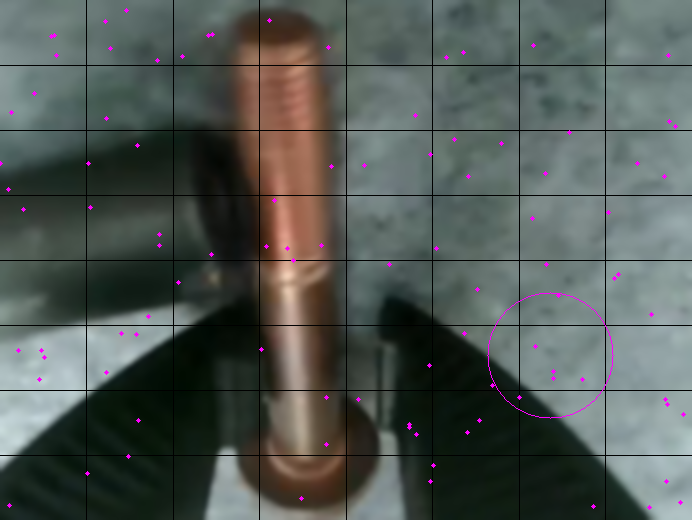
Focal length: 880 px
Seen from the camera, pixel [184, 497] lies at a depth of 99 mm.
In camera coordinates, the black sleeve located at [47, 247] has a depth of 87 mm.
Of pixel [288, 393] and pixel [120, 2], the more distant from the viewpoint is pixel [288, 393].
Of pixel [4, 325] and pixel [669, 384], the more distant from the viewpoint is pixel [669, 384].
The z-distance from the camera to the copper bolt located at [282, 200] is 95 mm.
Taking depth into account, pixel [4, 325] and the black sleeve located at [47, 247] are 12 mm apart.
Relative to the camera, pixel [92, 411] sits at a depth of 101 mm.
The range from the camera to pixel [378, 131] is 99 mm.
